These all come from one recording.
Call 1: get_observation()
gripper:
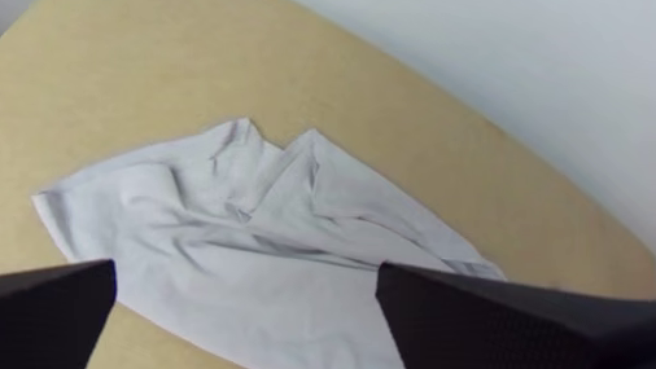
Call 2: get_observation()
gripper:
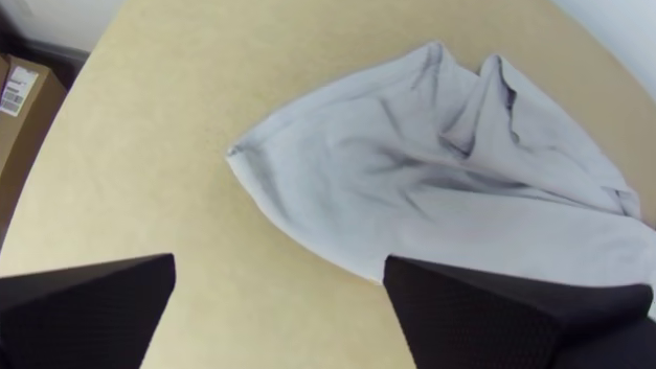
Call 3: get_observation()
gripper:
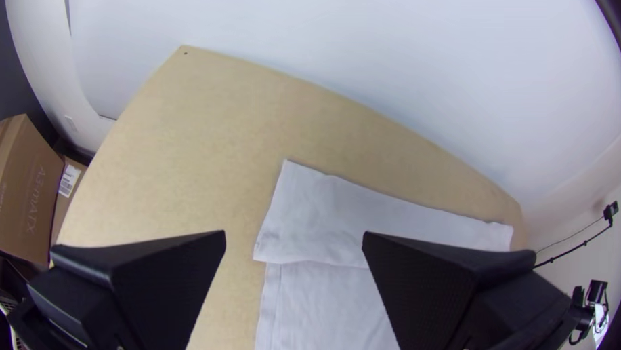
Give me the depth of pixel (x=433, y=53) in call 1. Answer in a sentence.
In camera coordinates, pixel (x=433, y=53) in call 1 has a depth of 60.2 centimeters.
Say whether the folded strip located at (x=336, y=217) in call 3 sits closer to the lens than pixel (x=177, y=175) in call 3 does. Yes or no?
No.
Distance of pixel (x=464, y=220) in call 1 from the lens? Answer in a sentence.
The camera is separated from pixel (x=464, y=220) in call 1 by 51.4 centimeters.
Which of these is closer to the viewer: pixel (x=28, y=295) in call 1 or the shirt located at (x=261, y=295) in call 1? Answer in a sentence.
Looking at pixel (x=28, y=295) in call 1 and the shirt located at (x=261, y=295) in call 1, what sits nearer the lens is pixel (x=28, y=295) in call 1.
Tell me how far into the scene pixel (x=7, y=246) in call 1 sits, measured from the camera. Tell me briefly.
Pixel (x=7, y=246) in call 1 is at a depth of 26.0 centimeters.
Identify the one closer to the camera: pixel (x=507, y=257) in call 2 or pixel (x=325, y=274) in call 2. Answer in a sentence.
In the depth comparison of pixel (x=507, y=257) in call 2 and pixel (x=325, y=274) in call 2, the closer one is pixel (x=325, y=274) in call 2.
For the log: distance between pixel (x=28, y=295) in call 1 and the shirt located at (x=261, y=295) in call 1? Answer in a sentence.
A string stretched from pixel (x=28, y=295) in call 1 to the shirt located at (x=261, y=295) in call 1 would measure 29.3 centimeters.
